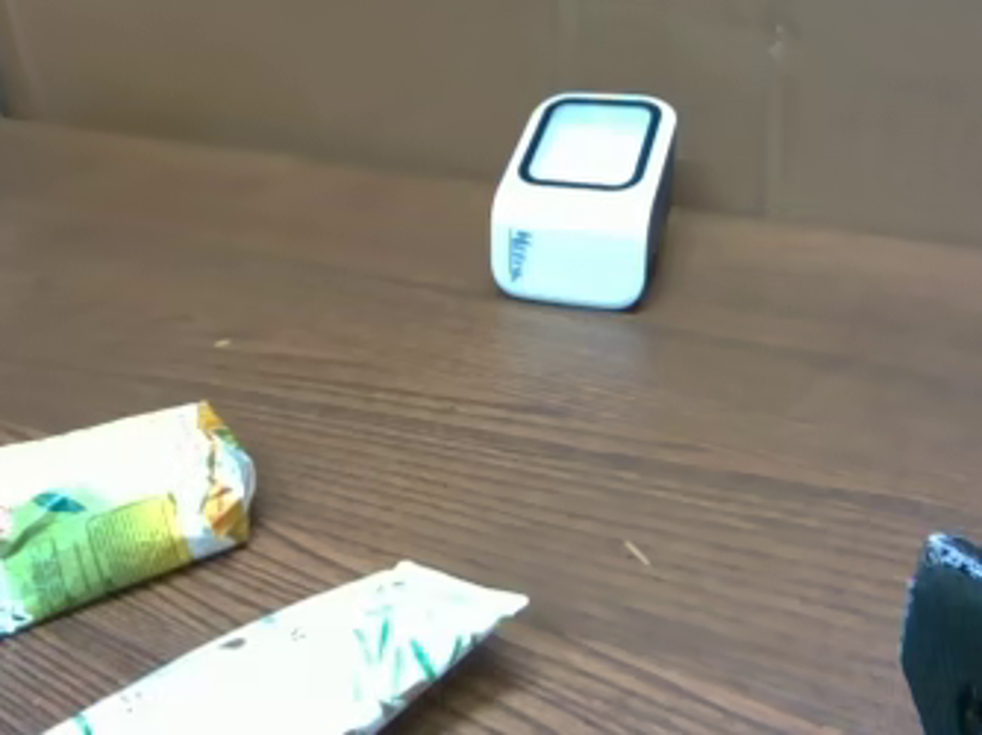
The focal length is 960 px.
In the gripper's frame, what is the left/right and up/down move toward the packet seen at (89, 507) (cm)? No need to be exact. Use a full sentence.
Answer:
The sideways and vertical offset from the gripper's axis to the packet seen at (89, 507) is 13 centimeters left and 16 centimeters down.
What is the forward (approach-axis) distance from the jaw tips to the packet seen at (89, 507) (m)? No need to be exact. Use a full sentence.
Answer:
Only counting the approach direction, the packet seen at (89, 507) is forward of the fingertip plane by 0.20 meters.
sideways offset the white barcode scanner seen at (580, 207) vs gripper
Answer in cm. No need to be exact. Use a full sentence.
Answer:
Seen from the wrist camera, the white barcode scanner seen at (580, 207) is offset from the fingertips by 7 centimeters right.
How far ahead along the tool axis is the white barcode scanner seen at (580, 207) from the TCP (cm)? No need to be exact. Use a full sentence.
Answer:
Looking down the gripper's axis, the fingertips are behind the white barcode scanner seen at (580, 207) by 41 centimeters.
